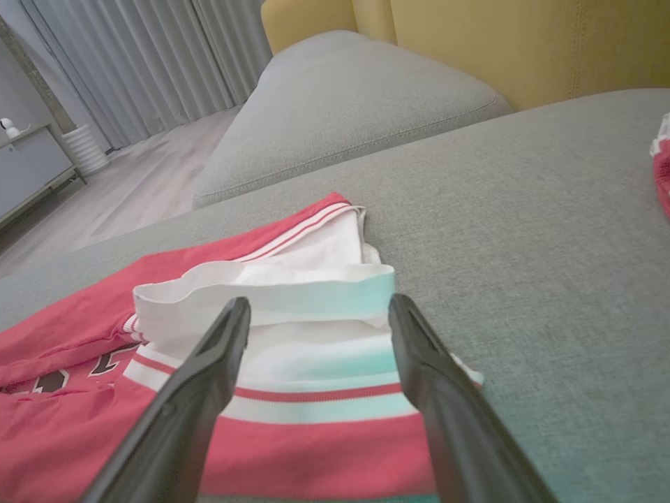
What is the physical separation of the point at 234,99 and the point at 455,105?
128.37 inches

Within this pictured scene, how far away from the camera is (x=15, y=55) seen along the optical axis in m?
2.454

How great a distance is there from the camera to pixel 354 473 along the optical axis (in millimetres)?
115

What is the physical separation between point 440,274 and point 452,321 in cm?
3.3

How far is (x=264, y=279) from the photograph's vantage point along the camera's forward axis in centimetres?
17.0

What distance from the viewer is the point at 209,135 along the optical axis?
262.3 cm

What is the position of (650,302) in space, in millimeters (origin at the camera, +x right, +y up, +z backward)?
(136, -22, -151)

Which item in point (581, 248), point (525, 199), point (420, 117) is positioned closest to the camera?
point (581, 248)

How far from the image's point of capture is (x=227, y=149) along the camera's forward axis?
0.676 metres

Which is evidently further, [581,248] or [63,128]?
[63,128]

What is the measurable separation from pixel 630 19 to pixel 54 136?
318.3 centimetres

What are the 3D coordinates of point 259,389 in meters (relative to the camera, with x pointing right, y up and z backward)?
(-0.033, -0.059, -0.143)

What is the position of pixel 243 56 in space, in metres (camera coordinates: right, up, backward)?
(-0.823, 1.732, -3.160)

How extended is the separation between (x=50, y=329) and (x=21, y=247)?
7.358ft

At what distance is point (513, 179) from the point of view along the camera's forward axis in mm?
254

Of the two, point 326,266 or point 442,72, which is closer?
point 326,266

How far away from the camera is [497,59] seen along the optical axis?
602mm

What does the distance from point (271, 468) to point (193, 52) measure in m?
3.715

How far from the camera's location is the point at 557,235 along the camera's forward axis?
19.6cm

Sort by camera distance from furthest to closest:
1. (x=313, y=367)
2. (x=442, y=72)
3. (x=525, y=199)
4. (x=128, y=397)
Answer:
(x=442, y=72) → (x=525, y=199) → (x=128, y=397) → (x=313, y=367)

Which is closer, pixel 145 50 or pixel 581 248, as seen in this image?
pixel 581 248

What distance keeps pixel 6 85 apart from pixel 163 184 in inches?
70.81

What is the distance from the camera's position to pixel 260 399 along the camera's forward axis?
0.139m
